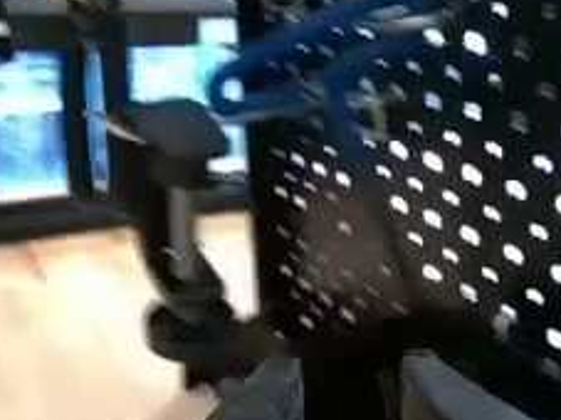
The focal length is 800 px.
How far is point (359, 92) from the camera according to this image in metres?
0.362

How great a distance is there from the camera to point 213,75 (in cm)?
34.6

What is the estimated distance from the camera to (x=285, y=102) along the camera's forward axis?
1.133 feet

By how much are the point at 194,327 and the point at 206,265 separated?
1.09 inches

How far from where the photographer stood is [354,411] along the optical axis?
30.3cm

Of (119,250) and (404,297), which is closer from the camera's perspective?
(404,297)

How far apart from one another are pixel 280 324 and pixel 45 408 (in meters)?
0.150

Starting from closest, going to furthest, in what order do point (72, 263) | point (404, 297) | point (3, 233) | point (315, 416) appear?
1. point (315, 416)
2. point (404, 297)
3. point (72, 263)
4. point (3, 233)

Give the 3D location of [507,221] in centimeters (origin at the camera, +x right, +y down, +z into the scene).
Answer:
(8.5, 0.4, 29.7)

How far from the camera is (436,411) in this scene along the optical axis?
0.278ft

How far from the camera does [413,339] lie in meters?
0.315

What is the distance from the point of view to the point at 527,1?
271 mm

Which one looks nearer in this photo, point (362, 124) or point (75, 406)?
point (362, 124)

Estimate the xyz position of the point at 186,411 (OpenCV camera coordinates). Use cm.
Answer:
(-5.2, 11.3, 44.3)

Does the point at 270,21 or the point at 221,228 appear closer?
the point at 270,21

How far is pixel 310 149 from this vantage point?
0.433 m

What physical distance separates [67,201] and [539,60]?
0.589 metres

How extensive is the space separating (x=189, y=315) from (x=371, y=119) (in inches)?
4.75

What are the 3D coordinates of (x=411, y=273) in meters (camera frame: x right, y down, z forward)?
(0.059, 0.029, 0.361)

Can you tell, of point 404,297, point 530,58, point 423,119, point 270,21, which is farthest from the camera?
point 270,21

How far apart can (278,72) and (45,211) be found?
1.494 ft

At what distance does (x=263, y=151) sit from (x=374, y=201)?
0.389ft

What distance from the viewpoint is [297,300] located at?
483mm
